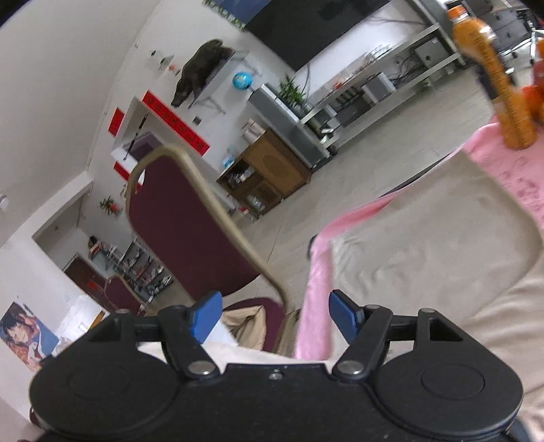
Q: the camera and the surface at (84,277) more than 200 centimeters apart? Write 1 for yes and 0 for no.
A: 1
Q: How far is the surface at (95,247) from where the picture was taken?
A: The camera is separated from the surface at (95,247) by 436 centimeters.
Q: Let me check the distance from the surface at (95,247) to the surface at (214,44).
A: Measured point to point, the surface at (95,247) and the surface at (214,44) are 463 centimeters apart.
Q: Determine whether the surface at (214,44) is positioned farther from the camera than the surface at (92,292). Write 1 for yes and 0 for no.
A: 0
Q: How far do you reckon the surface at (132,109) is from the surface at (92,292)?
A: Going straight from the surface at (132,109) to the surface at (92,292) covers 355 centimeters.
